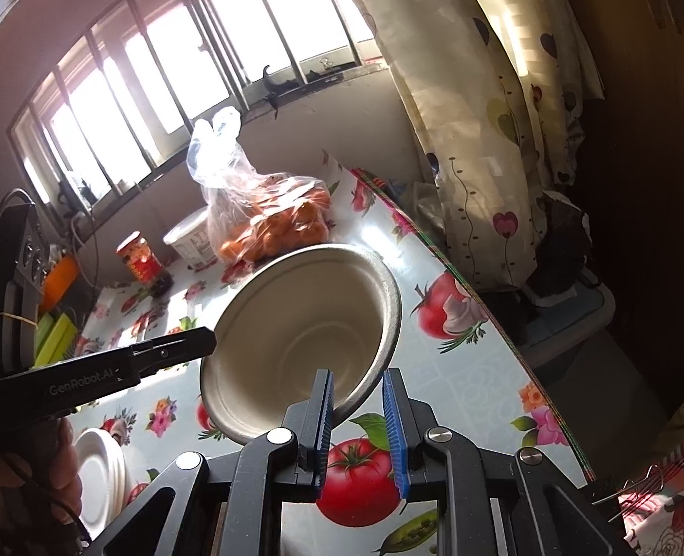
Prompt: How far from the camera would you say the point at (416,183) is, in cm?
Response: Somewhere near 72.1 cm.

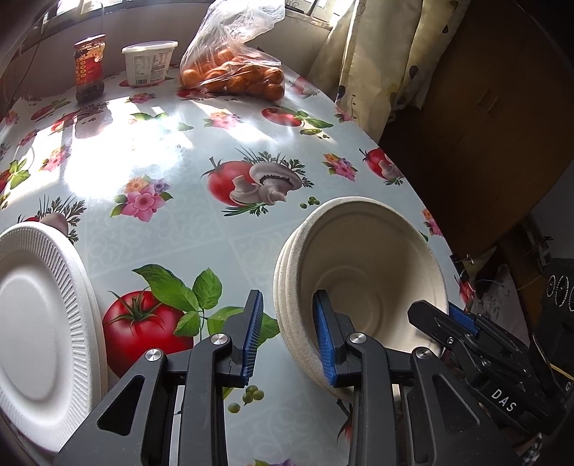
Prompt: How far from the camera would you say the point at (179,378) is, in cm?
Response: Somewhere near 6.4 cm.

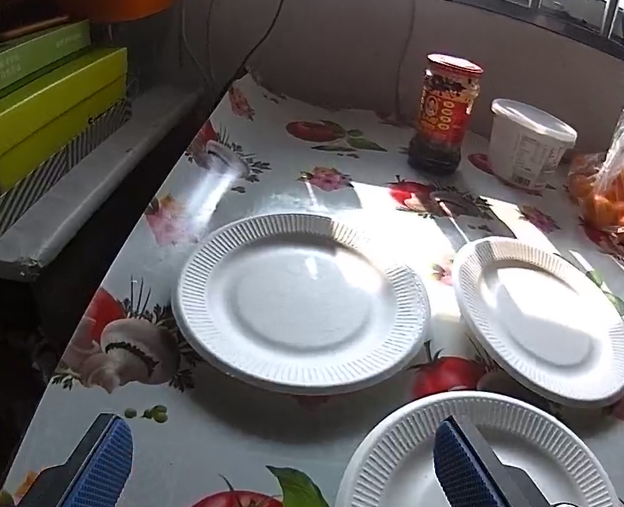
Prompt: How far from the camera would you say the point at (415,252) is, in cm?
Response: Somewhere near 39.8 cm.

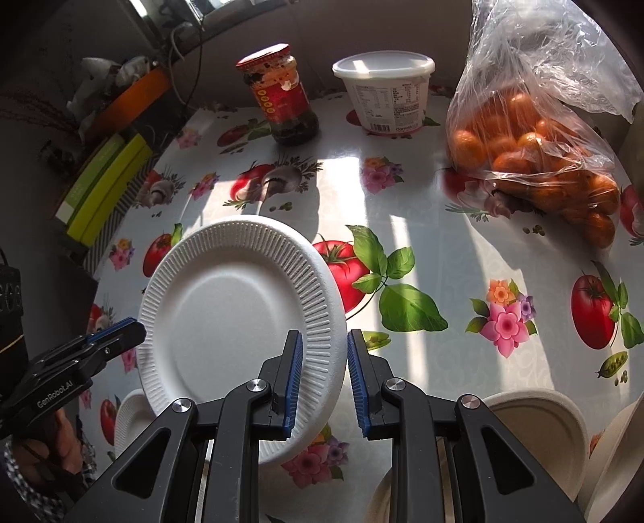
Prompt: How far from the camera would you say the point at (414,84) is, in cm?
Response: Somewhere near 18.7 cm.

